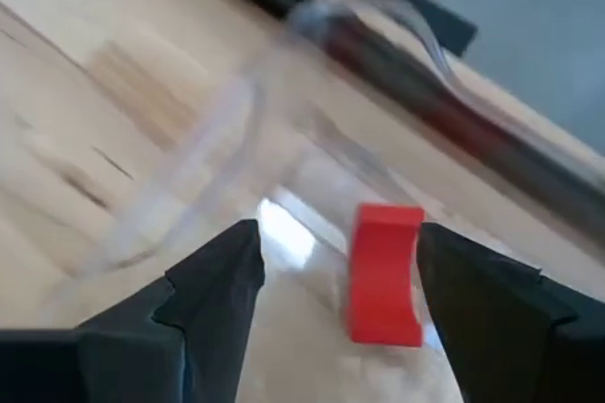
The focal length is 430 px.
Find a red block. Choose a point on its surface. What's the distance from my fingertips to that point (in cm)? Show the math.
Where the fingertips would meet: at (345, 236), depth ≈ 10.9 cm
Red block: at (383, 323), depth ≈ 19.8 cm
Ahead = object depth - fingertip depth = 19.8 - 10.9 = 8.9 cm
Right of the fingertips ≈ 2.6 cm
Down from the fingertips ≈ 5.5 cm
Total distance = √(ahead² + right² + down²) = √(8.9² + 2.6² + 5.5²) = 10.8 cm
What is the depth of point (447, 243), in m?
0.089
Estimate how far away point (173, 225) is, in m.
0.229
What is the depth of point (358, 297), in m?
0.207
